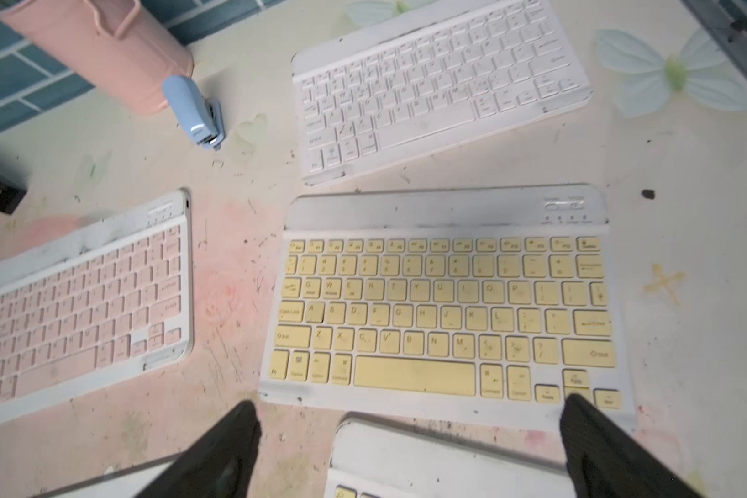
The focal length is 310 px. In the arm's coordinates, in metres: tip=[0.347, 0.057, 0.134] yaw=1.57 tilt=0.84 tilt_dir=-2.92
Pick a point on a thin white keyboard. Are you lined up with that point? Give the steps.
Thin white keyboard: pixel (83, 312)
Going straight down, the gripper lands at: (445, 380)
Offset right in the image ≈ -0.334 m
Offset up in the image ≈ 0.046 m
Image right, in the arm's axes = (cos(yaw), sin(yaw)) = (cos(1.57), sin(1.57)) = (0.001, 1.000)
Image up, in the arm's axes = (-sin(yaw), cos(yaw)) = (-1.000, 0.001)
Move = offset right * image right + offset up * image up = -0.334 * (0.001, 1.000) + 0.046 * (-1.000, 0.001) = (-0.046, -0.334) m
Goal = tip + move = (0.347, 0.057) + (-0.046, -0.334) = (0.301, -0.277) m
Distance to move = sqrt((-0.046)^2 + (-0.334)^2) = 0.337 m
Lined up (within 0.02 m)? 0.337 >= 0.02, so no
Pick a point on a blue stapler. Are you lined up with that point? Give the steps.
Blue stapler: pixel (198, 114)
Going straight down, the gripper lands at: (445, 380)
Offset right in the image ≈ -0.220 m
Offset up in the image ≈ 0.211 m
Image right, in the arm's axes = (cos(yaw), sin(yaw)) = (cos(1.57), sin(1.57)) = (0.001, 1.000)
Image up, in the arm's axes = (-sin(yaw), cos(yaw)) = (-1.000, 0.001)
Move = offset right * image right + offset up * image up = -0.220 * (0.001, 1.000) + 0.211 * (-1.000, 0.001) = (-0.211, -0.220) m
Goal = tip + move = (0.347, 0.057) + (-0.211, -0.220) = (0.136, -0.163) m
Distance to move = sqrt((-0.211)^2 + (-0.220)^2) = 0.305 m
Lined up (within 0.02 m)? 0.305 >= 0.02, so no
